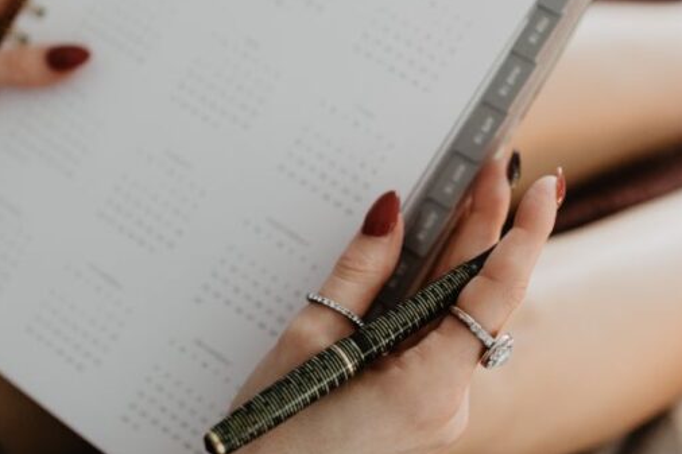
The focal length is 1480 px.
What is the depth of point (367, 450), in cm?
41.6
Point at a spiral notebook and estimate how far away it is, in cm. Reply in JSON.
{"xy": [227, 111], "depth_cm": 49.0}
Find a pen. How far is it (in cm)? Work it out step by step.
Location: (337, 363)
Endpoints: (208, 451), (492, 247)
Span in the image = √((492 − 208)² + (451 − 247)²) = 350 px
Real span ≈ 9.7 cm
Depth = focal length × real span / span in the image = 1480 × 9.7 / 350 = 41.0 cm
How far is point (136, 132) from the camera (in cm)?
49.7
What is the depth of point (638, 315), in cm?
52.0
